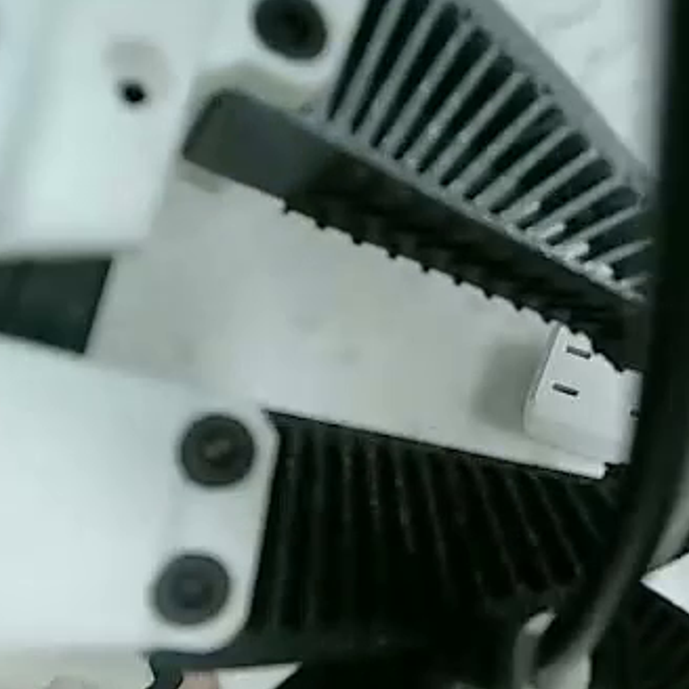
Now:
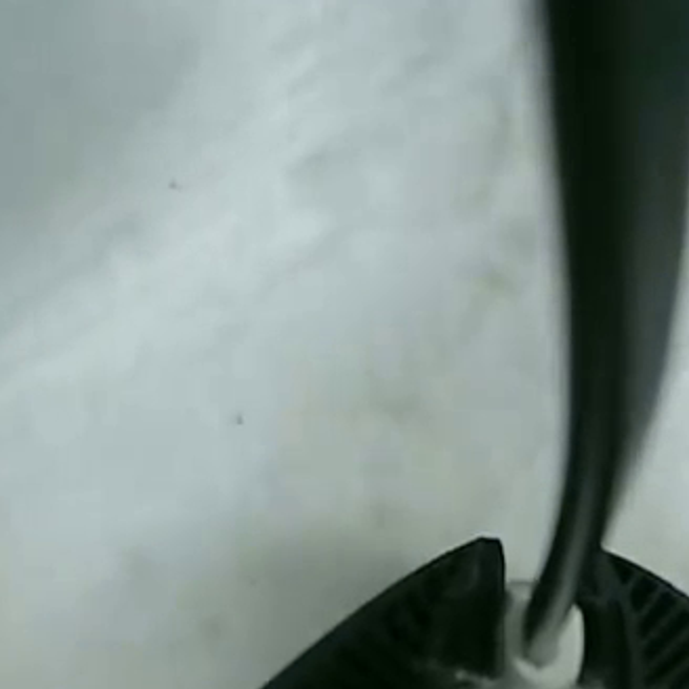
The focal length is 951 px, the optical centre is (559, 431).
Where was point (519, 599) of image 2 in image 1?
on the gripper
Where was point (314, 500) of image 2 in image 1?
hidden
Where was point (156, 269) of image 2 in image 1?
hidden
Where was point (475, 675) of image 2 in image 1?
on the gripper
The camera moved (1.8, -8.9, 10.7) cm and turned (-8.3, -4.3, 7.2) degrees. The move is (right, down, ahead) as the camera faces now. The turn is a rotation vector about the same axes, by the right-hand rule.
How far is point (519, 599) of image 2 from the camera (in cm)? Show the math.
Same point in image 1: it moves with the camera, so can't triangulate
Estimated depth ≈ 12.3 cm
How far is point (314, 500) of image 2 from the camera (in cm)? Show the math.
Same point in image 1: hidden, so can't triangulate
Estimated depth ≈ 17.2 cm
